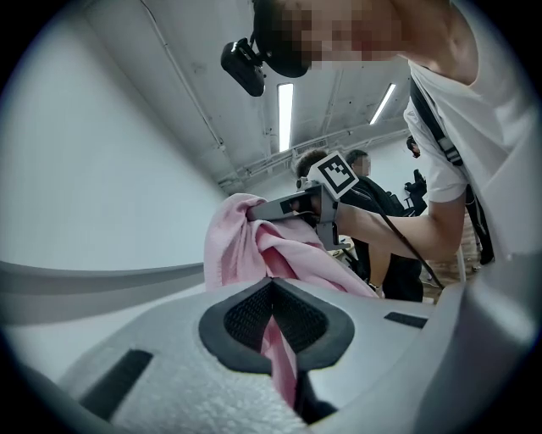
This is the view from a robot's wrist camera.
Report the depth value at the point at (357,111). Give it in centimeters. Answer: approximately 253.2 cm
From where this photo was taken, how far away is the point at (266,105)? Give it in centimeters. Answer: approximately 176.3 cm
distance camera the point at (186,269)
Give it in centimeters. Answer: approximately 91.2 cm
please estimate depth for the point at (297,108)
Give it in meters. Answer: approximately 2.025 m
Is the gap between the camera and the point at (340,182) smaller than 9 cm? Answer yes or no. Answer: no
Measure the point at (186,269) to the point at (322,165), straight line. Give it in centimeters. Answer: approximately 118.6 cm
